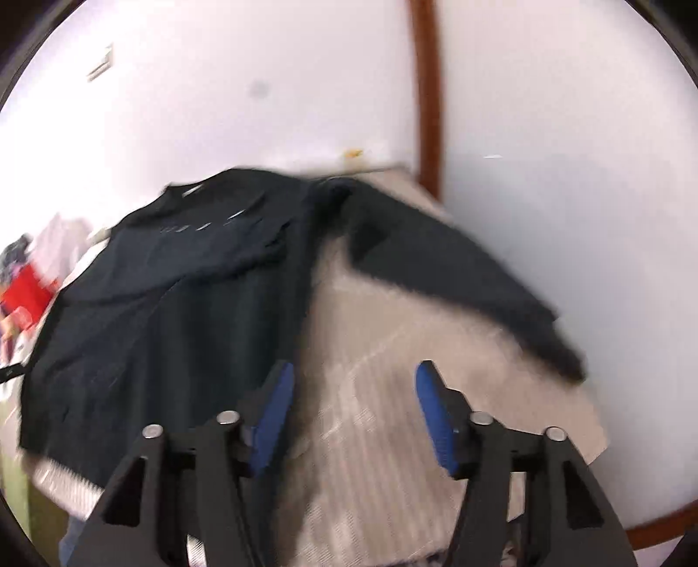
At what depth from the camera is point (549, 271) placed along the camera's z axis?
0.987 feet

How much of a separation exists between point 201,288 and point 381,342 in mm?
185

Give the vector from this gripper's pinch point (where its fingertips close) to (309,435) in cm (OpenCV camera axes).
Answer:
(-2.6, 4.8, 1.4)

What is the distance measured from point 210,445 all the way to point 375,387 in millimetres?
122

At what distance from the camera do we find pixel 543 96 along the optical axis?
210 millimetres

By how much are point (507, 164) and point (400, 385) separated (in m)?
0.369

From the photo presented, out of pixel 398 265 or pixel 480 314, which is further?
pixel 398 265

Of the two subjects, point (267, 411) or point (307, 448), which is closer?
point (267, 411)

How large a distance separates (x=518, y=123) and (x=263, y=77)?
1.648 ft

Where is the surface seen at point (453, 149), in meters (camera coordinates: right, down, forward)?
(0.206, -0.289, 0.477)

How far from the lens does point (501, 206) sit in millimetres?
381

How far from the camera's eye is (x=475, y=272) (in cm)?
24.2

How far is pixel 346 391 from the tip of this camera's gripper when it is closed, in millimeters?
45

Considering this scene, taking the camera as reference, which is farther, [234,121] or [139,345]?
[234,121]

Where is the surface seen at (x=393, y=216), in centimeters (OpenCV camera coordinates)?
(4.9, -8.8, 31.5)

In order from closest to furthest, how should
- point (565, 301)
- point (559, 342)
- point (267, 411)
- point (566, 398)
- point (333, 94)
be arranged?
point (267, 411) → point (566, 398) → point (559, 342) → point (565, 301) → point (333, 94)

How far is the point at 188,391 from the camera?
0.157 metres

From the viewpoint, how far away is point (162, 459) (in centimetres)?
5.0

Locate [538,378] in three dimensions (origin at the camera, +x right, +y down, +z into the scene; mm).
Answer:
(133, 62, 154)

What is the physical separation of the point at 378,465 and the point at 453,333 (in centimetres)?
11.0

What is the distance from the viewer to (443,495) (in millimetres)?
108

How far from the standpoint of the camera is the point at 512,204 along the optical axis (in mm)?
352

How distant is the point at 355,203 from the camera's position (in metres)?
0.325

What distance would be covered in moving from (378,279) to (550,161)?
0.897ft

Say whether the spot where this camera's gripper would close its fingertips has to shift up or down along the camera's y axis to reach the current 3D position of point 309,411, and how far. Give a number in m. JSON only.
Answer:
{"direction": "down", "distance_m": 0.038}

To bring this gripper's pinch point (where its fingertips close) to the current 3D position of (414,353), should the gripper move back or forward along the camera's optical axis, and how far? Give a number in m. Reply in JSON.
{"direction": "forward", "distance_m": 0.053}

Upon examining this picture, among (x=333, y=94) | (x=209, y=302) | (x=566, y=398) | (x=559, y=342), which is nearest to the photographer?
(x=566, y=398)
